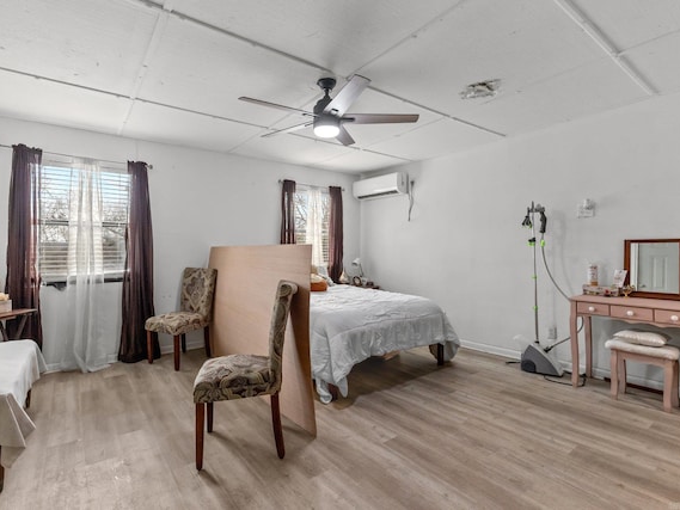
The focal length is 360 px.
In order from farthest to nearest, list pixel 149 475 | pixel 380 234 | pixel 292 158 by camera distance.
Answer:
pixel 380 234, pixel 292 158, pixel 149 475

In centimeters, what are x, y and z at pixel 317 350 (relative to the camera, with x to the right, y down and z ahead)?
(-20, 81, 303)

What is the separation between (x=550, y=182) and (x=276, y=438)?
3.71m

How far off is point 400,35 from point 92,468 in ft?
10.2

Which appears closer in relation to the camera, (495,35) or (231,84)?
(495,35)

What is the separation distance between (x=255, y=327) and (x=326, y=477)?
1401 mm

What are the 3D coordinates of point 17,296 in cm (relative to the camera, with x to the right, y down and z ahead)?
(-309, 40, 327)

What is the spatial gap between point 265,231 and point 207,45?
9.92 ft

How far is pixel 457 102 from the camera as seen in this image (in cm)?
315

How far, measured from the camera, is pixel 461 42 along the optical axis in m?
2.23

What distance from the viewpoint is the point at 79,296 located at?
11.9 feet

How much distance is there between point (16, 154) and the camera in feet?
10.8

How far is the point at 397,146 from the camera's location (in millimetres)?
4444

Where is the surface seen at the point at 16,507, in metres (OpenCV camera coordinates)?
(-1.60, 1.24, 1.69)

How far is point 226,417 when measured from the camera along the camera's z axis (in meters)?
2.66

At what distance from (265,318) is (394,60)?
84.0 inches

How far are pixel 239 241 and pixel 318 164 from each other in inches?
65.8

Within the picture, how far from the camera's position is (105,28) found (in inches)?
78.2

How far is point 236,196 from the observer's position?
4.78 m

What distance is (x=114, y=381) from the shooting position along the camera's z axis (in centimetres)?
332

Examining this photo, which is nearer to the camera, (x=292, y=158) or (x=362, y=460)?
(x=362, y=460)

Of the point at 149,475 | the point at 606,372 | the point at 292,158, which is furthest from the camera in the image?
the point at 292,158

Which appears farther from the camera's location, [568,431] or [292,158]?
[292,158]
